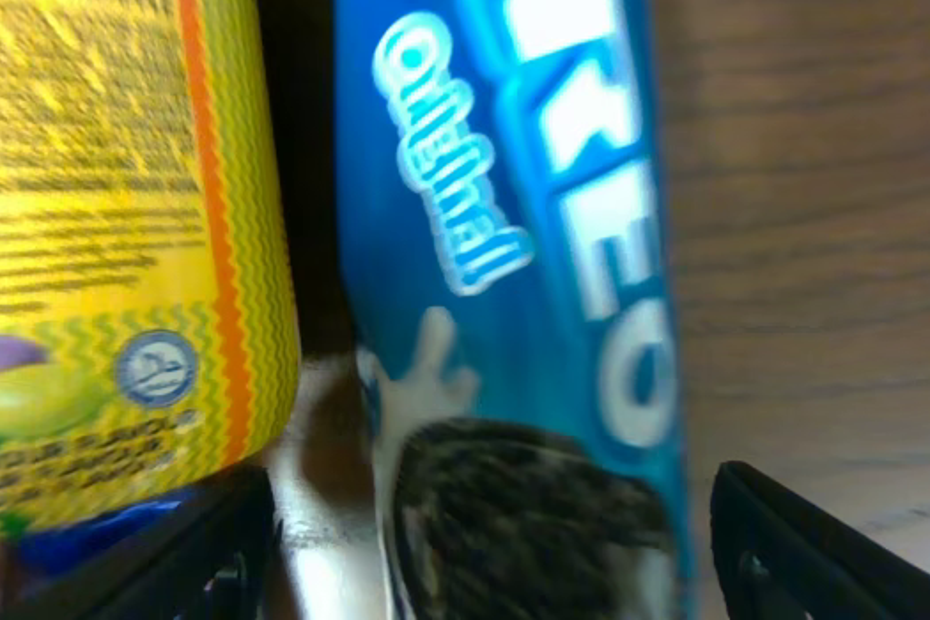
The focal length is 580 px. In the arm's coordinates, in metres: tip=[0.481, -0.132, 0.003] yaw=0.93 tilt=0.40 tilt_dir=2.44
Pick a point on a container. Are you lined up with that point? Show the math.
Container: at (112, 337)
Going straight down, the gripper lands at: (482, 509)
Error right in the picture ≈ -0.037 m
Error up in the picture ≈ 0.032 m
Picture right, in the arm's axes = (cos(yaw), sin(yaw)) = (cos(0.93), sin(0.93)) = (0.598, 0.802)
Picture up, in the arm's axes = (-sin(yaw), cos(yaw)) = (-0.802, 0.598)
Move = error right × picture right + error up × picture up = -0.037 × (0.598, 0.802) + 0.032 × (-0.802, 0.598) = (-0.048, -0.011) m
New position = tip + move = (0.481, -0.132) + (-0.048, -0.011) = (0.433, -0.143) m
Distance to move = √((-0.048)² + (-0.011)²) = 0.049 m
Lined up (within 0.02 m)? 0.049 ≥ 0.02, so no
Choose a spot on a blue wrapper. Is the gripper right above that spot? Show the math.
Blue wrapper: at (502, 241)
Going straight down, the gripper lands at: (482, 509)
Error right in the picture ≈ 0.001 m
Error up in the picture ≈ 0.042 m
Picture right, in the arm's axes = (cos(yaw), sin(yaw)) = (cos(0.93), sin(0.93)) = (0.598, 0.802)
Picture up, in the arm's axes = (-sin(yaw), cos(yaw)) = (-0.802, 0.598)
Move = error right × picture right + error up × picture up = 0.001 × (0.598, 0.802) + 0.042 × (-0.802, 0.598) = (-0.033, 0.026) m
New position = tip + move = (0.481, -0.132) + (-0.033, 0.026) = (0.448, -0.106) m
Distance to move = √((-0.033)² + 0.026²) = 0.042 m
Lined up (within 0.02 m)? 0.042 ≥ 0.02, so no
